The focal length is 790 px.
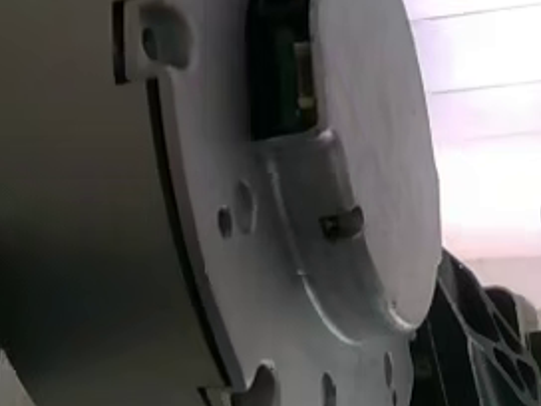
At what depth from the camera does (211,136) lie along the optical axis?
7.3 centimetres

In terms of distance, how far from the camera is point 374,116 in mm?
97

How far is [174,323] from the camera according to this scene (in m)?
0.07

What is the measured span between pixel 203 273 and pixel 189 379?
1.2 cm

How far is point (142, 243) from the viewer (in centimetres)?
6.9

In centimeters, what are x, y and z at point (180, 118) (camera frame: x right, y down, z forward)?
(-0.8, -0.7, 6.7)

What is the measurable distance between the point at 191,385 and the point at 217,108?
2.7 cm

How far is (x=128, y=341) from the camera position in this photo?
7.5 cm

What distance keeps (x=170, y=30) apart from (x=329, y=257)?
31mm

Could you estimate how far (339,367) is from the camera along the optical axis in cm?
9.6

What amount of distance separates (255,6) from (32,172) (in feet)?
0.10

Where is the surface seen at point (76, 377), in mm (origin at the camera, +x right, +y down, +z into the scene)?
(-20, 18, 80)

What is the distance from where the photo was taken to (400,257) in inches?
3.92

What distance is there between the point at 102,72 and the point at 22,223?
0.02 meters

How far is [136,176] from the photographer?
0.224 ft

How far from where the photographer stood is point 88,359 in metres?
0.08

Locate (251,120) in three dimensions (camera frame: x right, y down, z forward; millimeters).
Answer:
(-2, -9, 82)
